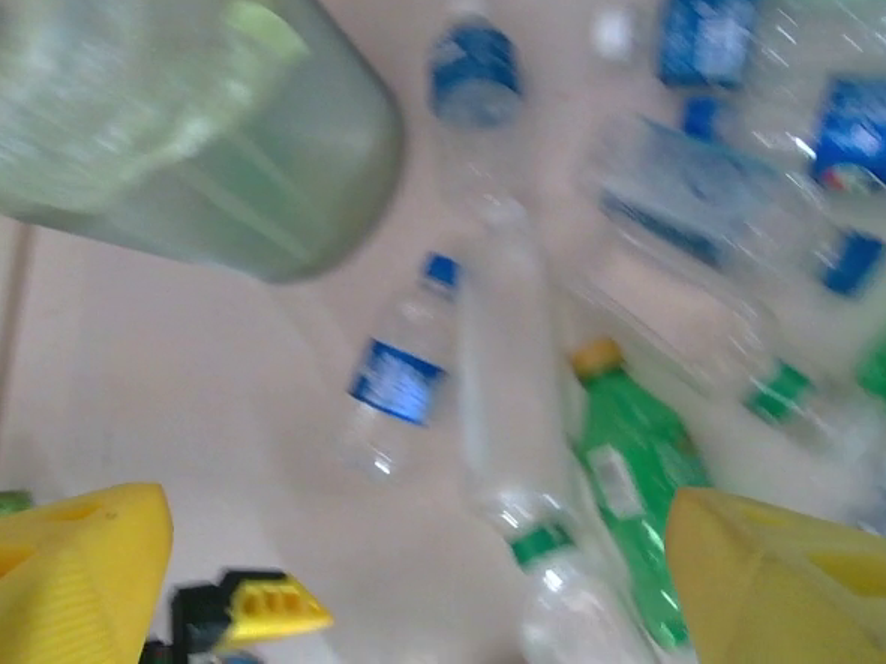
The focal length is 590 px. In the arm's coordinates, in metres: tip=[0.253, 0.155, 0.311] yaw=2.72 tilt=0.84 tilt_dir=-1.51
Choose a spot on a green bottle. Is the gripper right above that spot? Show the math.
Green bottle: pixel (634, 450)
Where the gripper would land: (631, 478)
Gap right in the image ≈ 0.002 m
Gap up in the image ≈ 0.014 m
Image right, in the arm's axes = (cos(yaw), sin(yaw)) = (cos(2.72), sin(2.72)) = (-0.912, 0.409)
Image up, in the arm's axes = (-sin(yaw), cos(yaw)) = (-0.409, -0.912)
Move = gap right × image right + gap up × image up = 0.002 × (-0.912, 0.409) + 0.014 × (-0.409, -0.912) = (-0.008, -0.012) m
Target = tip + move = (0.253, 0.155) + (-0.008, -0.012) = (0.245, 0.143) m
Distance to move = √((-0.008)² + (-0.012)²) = 0.014 m
Lined up (within 0.02 m)? 0.014 < 0.02, so yes
